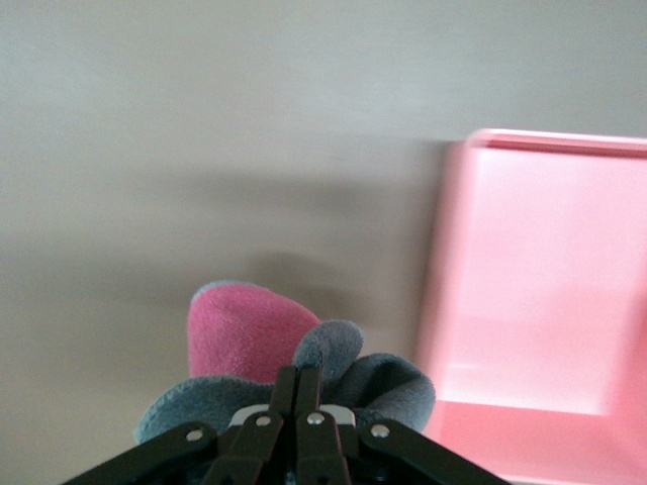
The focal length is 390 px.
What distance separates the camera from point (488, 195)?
0.402 metres

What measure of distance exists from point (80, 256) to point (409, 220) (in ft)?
1.241

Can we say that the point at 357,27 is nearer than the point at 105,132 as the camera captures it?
Yes

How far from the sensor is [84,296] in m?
0.464

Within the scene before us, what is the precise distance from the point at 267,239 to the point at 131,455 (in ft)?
1.106

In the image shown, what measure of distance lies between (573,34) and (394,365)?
36.5 centimetres

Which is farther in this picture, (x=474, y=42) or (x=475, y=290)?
(x=475, y=290)

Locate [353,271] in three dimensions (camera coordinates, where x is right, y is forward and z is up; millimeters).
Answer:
(30, 435, -30)

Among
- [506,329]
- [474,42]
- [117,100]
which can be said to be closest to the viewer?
[474,42]

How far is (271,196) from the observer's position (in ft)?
1.378

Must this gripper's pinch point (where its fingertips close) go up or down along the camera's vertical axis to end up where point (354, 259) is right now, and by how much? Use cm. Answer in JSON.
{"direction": "up", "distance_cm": 4.3}

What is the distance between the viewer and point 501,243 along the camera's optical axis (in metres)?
0.412

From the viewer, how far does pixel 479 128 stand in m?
0.389

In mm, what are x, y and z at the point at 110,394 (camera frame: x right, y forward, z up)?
(-276, 496, -193)

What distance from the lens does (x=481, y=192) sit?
1.317 feet

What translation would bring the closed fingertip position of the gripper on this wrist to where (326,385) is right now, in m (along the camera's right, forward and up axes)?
(0.011, 0.004, -0.001)

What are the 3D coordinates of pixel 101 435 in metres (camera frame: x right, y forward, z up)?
(-0.298, 0.514, -0.255)

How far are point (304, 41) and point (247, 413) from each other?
358 millimetres

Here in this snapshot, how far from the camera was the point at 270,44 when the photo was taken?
0.383 metres

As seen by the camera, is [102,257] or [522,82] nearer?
[522,82]

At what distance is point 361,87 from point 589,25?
8.56 inches

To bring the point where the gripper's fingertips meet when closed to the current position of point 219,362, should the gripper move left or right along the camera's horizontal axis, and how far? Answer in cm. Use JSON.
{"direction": "left", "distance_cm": 4.5}

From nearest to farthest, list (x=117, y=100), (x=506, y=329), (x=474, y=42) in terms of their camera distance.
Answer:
(x=474, y=42), (x=117, y=100), (x=506, y=329)

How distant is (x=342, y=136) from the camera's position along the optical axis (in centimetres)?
40.0

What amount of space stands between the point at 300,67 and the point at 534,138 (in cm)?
23.1

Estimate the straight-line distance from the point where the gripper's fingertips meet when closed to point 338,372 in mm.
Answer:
21

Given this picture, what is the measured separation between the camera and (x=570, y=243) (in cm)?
40.9
